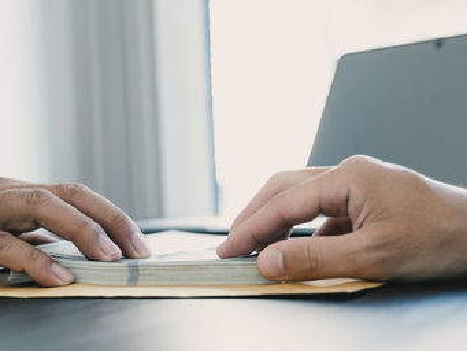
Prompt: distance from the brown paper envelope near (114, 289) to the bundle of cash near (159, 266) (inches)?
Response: approx. 1.1 in

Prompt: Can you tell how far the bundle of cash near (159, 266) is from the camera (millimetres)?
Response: approx. 567 mm

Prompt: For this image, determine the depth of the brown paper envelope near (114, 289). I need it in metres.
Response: approx. 0.555 m

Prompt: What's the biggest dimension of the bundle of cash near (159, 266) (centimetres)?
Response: approx. 14.1 cm

